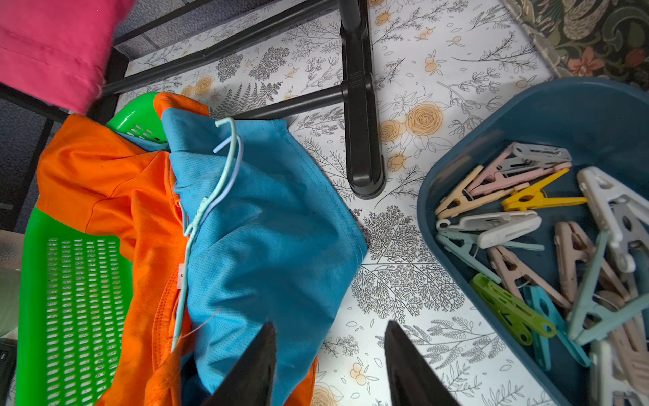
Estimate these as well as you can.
Operator: In the camera's view, shifting the gripper which way, left or right, would narrow the sideways gap to the beige clothespin near (x=465, y=205)?
[A] left [B] right
Robot: B
Operator: Compared with the beige-pink clothespin near (x=510, y=268), does the beige clothespin near (x=465, y=205) have more room between it and the photo's bottom edge?
[A] no [B] yes
Robot: B
Operator: Suppose you stand behind the camera facing the same way. Which shoulder, left or right, is the beige clothespin near (x=465, y=205) farther from?
[A] left [B] right
Robot: A
